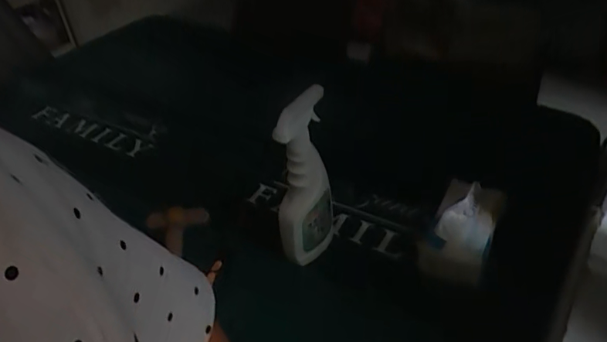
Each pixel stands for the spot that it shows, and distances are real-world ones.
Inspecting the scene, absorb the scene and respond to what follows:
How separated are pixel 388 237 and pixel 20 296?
2.169 ft

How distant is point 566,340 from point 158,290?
0.39 metres

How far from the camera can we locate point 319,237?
30.71 inches

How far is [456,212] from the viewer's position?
0.73 m

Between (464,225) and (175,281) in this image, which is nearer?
(175,281)

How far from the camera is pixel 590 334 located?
49.7cm

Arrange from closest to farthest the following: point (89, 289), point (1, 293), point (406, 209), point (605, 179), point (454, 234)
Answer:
point (1, 293) < point (89, 289) < point (605, 179) < point (454, 234) < point (406, 209)

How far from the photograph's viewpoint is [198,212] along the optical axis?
826 millimetres

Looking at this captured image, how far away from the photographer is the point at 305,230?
0.75 meters

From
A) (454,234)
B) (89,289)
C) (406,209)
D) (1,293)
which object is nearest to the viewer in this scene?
(1,293)

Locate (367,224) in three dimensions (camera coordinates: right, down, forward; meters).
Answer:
(0.100, 0.085, 0.822)

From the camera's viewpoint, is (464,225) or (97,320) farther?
(464,225)

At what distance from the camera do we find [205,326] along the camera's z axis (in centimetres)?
33.8

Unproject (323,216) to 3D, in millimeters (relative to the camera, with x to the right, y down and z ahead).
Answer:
(30, 67, 774)

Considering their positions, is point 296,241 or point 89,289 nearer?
point 89,289

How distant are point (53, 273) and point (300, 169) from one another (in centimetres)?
48.4

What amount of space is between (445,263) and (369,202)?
0.18 m

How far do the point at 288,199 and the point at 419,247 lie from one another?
0.694ft

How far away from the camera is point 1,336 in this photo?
19.1 cm

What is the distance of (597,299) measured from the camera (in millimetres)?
527

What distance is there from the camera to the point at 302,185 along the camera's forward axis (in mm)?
701

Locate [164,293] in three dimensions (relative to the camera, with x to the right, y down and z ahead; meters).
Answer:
(-0.082, 0.072, 0.306)

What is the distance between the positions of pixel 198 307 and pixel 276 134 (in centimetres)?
34.2
